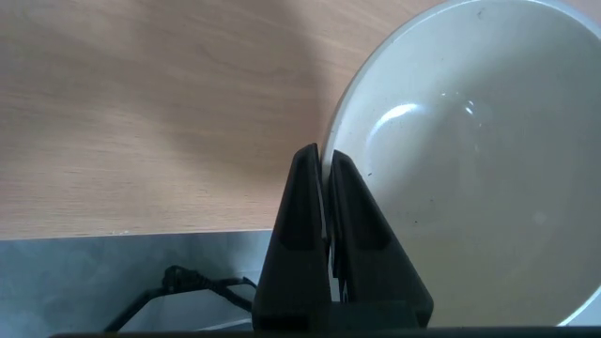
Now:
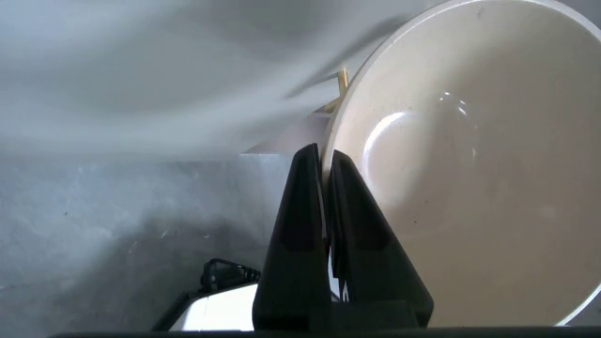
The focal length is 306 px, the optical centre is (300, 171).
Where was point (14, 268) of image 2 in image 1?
[10, 273]
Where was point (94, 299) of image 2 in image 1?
[73, 304]
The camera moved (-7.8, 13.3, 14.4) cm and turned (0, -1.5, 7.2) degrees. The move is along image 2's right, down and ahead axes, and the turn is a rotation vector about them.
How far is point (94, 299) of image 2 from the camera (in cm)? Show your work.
In image 1: (73, 304)
Lens distortion: small
Without the rotation = (73, 304) rotated by (0, 1.5, -7.2) degrees = (103, 328)
Parallax in y = 328 - 299 = 29 px
Pixels from centre = 328 - 171 = 157 px
Depth = (focal length × move down - pixels from centre × move ahead) / parallax = (306 × 13.3 - 157 × 14.4) / 29 = (4069.8 - 2260.8) / 29 = 1809 / 29 = 62.4 cm
